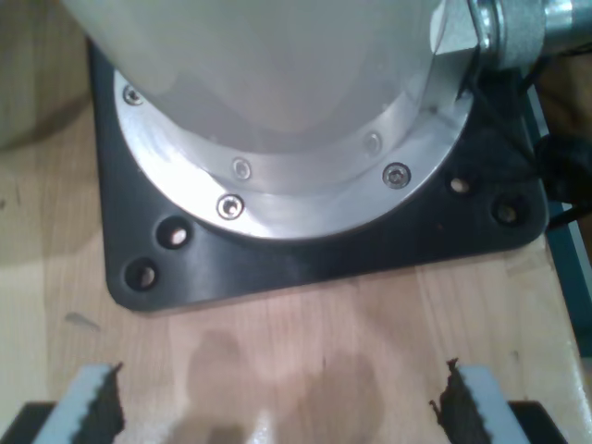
### Where in the image do you see a black arm base plate, and how far from the camera (in centimeters)?
(277, 259), 18.8 centimetres

### Can you estimate how far the point at (190, 59) is from the point at (410, 32)? Tell me briefly.
Roughly 4.8 centimetres in a straight line.

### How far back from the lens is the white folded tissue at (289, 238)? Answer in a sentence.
The camera can't see the white folded tissue from here.

### depth of the point at (370, 77)
Answer in a sentence.
The depth is 12.9 centimetres.

